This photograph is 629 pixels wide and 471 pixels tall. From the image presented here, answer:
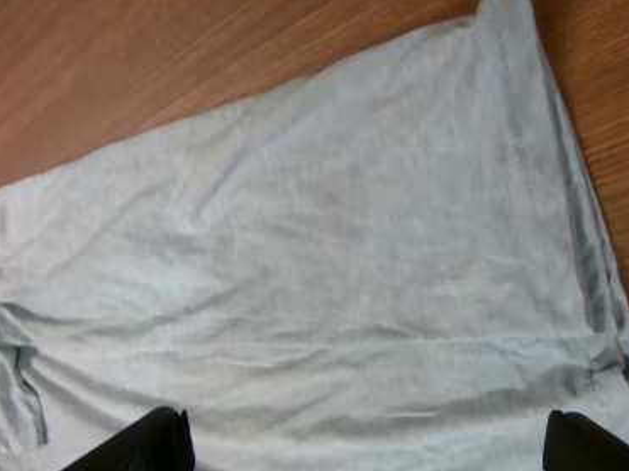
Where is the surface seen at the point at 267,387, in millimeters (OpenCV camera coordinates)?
(-29, 96, 352)

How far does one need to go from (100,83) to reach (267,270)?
0.567 ft

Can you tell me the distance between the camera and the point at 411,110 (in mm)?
272

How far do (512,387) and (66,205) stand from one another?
332 mm

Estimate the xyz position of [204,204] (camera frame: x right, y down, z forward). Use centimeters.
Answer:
(-6.8, -2.0, 35.3)

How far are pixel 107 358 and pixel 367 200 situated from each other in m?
0.250

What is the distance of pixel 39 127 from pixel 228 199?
0.576 feet

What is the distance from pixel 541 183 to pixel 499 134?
30 mm

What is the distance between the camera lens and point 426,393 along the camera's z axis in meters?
0.295

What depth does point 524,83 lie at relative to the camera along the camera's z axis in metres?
0.239

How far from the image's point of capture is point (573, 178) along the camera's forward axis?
23.9 cm

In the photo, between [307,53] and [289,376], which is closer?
[307,53]

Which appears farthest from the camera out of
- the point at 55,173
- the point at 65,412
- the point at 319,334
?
the point at 65,412

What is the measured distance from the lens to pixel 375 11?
274 mm

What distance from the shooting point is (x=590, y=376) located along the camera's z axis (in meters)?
0.249

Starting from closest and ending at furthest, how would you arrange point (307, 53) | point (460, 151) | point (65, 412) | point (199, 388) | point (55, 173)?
point (460, 151)
point (307, 53)
point (199, 388)
point (55, 173)
point (65, 412)

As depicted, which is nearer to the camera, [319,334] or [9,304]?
[319,334]

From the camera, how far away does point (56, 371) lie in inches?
18.18

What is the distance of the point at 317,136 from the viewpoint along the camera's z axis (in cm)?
30.2

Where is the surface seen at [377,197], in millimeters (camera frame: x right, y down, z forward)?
(34, -20, 291)

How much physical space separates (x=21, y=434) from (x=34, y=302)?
0.437 ft

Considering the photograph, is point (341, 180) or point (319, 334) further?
point (319, 334)

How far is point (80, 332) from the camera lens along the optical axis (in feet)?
1.433
